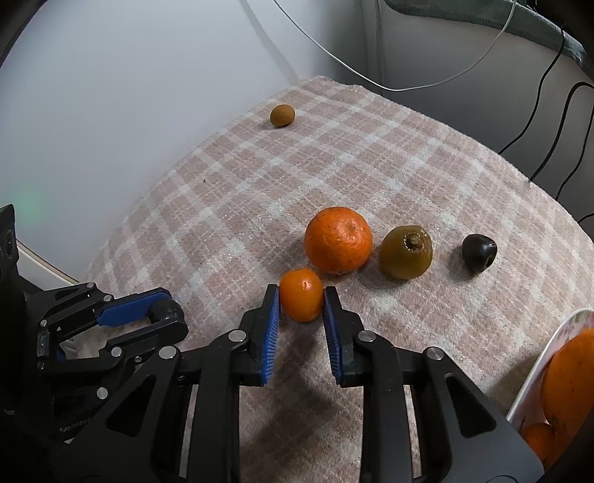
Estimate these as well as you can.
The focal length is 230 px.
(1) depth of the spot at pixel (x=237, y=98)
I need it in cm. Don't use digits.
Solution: Twenty-four centimetres.
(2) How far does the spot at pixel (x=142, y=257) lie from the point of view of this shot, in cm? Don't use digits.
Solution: Seventeen centimetres.
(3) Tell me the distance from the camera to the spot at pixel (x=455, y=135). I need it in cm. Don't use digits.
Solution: Eighteen centimetres.
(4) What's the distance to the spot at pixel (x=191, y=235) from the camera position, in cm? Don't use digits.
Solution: Seventeen centimetres.
